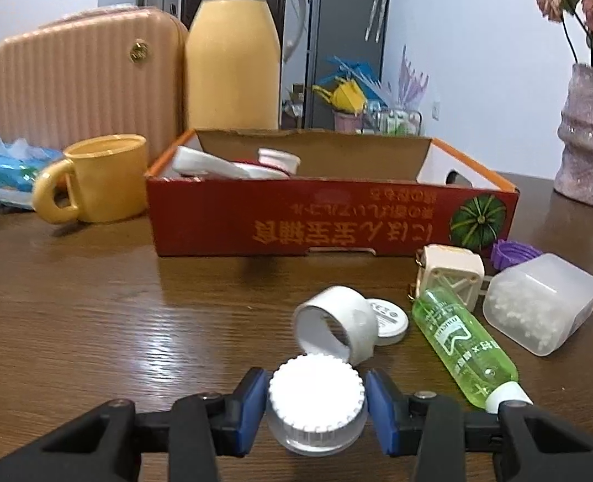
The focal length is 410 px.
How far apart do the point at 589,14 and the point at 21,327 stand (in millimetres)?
694

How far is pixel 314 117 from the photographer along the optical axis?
10.244 feet

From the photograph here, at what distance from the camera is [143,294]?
294 mm

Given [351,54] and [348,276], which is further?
[351,54]

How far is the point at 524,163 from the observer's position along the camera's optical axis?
1.154 meters

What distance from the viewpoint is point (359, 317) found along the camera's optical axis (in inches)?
8.29

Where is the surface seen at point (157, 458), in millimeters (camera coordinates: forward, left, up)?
(169, 68, -102)

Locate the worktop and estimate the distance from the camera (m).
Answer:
(72, 328), 0.251 m

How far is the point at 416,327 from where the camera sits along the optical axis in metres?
0.268

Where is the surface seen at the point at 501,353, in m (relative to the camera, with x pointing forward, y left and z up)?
(0.200, -0.112, -0.060)

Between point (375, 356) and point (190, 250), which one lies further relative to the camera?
point (190, 250)

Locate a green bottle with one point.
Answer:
(464, 350)

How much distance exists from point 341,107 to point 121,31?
2.381 metres

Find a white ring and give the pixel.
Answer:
(337, 331)

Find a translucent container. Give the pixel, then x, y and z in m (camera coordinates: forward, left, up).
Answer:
(541, 303), at (0.235, -0.161, -0.039)

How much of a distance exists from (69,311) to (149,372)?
9.9 cm

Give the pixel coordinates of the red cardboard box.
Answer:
[332,218]

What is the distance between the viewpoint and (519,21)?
3.602 ft

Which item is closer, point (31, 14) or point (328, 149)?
point (328, 149)

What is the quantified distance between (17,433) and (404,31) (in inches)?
108.05

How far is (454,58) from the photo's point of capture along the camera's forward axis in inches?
64.71

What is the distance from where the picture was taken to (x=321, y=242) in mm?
349
